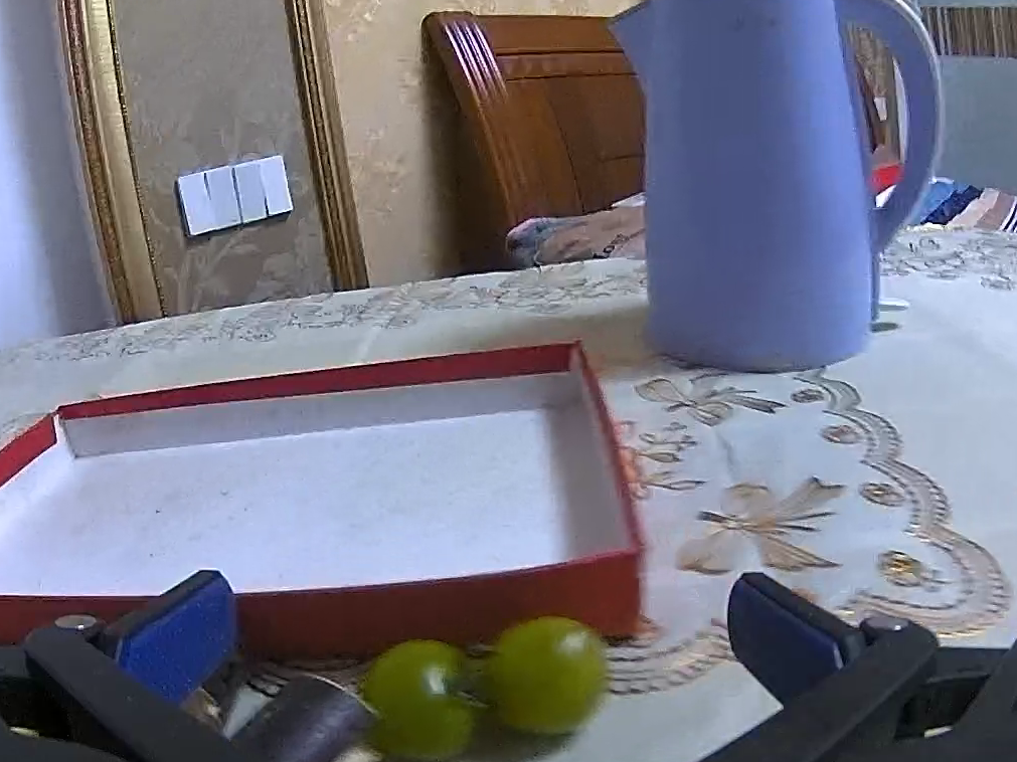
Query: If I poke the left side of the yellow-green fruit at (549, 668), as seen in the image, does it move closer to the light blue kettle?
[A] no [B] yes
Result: [B] yes
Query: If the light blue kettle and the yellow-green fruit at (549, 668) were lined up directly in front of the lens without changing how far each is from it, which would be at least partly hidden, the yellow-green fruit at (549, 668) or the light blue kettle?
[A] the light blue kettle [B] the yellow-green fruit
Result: [A] the light blue kettle
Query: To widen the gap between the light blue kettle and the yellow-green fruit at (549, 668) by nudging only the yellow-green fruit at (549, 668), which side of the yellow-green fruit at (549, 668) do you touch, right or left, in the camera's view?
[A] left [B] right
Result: [B] right
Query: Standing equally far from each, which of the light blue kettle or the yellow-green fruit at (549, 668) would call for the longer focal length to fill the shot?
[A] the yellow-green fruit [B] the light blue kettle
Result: [A] the yellow-green fruit
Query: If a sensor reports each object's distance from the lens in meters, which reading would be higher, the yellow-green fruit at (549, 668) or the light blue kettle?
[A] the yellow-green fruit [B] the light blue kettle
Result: [B] the light blue kettle
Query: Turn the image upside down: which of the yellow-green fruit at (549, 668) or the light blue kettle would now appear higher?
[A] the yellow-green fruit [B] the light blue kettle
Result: [A] the yellow-green fruit
